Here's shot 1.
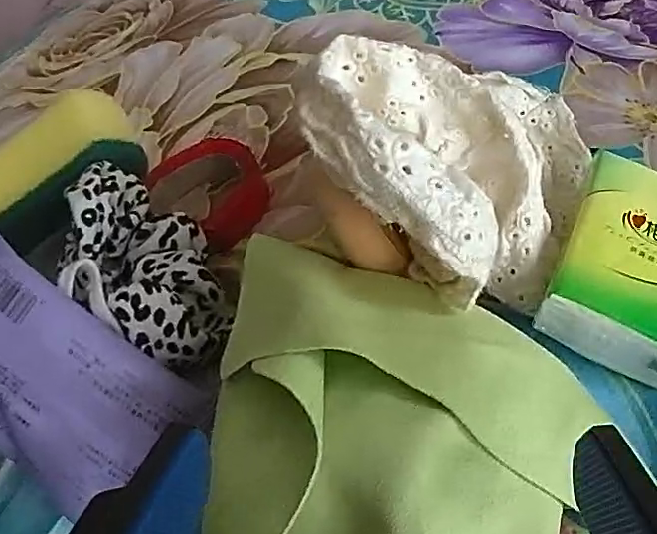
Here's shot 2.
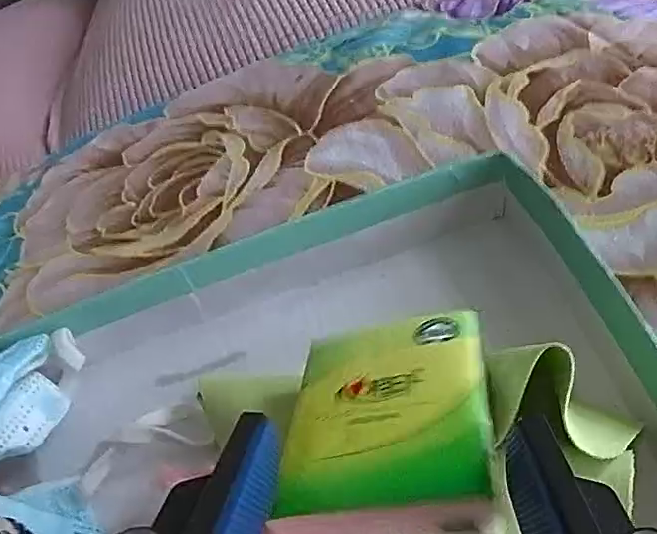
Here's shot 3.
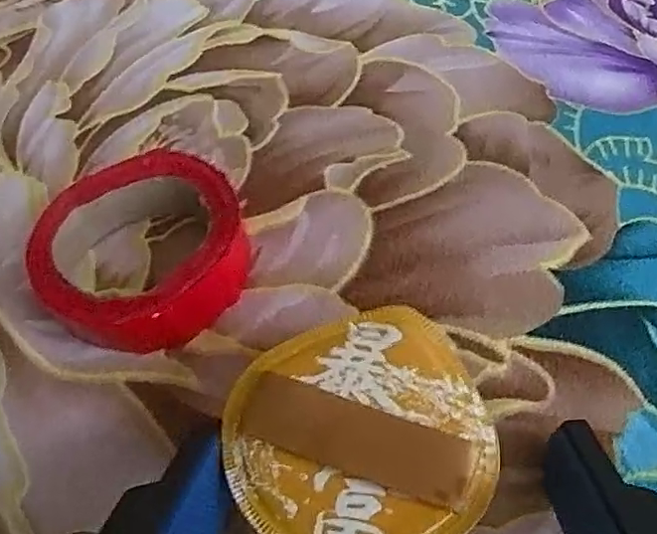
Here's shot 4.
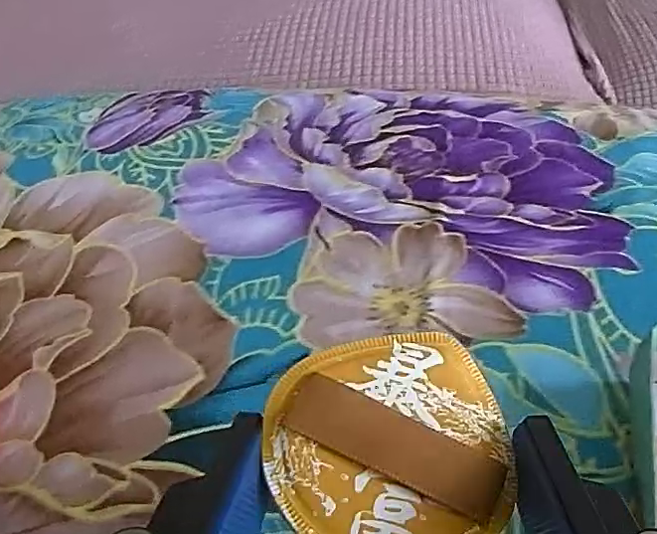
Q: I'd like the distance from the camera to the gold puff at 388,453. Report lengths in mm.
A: 109
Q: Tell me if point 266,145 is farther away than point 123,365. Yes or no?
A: Yes
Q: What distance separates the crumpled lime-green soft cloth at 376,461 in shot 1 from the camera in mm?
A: 121
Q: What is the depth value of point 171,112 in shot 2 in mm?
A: 356
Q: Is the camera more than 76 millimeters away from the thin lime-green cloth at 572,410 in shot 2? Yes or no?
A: Yes
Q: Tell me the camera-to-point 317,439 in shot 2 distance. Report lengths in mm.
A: 133
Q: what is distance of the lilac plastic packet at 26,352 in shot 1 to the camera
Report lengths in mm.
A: 161
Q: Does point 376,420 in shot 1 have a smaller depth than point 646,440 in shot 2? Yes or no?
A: Yes
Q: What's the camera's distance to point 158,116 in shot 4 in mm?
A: 343
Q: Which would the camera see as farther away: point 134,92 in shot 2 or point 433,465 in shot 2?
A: point 134,92 in shot 2
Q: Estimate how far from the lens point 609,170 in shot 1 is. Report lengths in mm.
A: 175
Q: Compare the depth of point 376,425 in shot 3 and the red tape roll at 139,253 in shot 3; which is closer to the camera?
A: point 376,425 in shot 3
